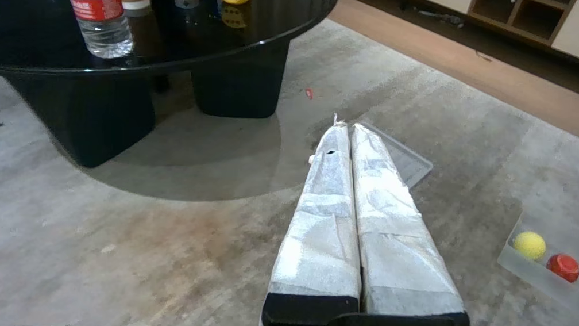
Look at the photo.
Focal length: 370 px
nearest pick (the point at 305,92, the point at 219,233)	the point at 219,233
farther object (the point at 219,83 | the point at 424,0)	the point at 424,0
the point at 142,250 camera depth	85.9 centimeters
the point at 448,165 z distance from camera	109.1 centimeters
